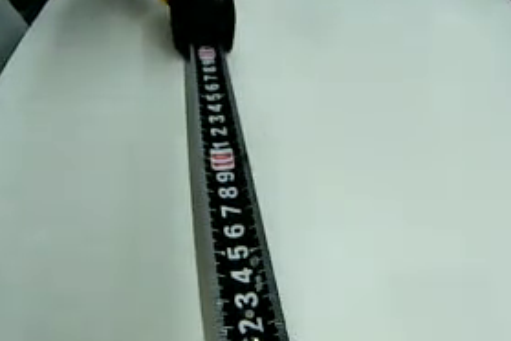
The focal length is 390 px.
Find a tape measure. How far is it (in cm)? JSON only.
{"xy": [239, 283], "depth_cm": 13.8}
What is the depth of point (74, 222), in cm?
16.9
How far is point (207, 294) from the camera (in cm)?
14.7
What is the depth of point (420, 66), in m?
0.26
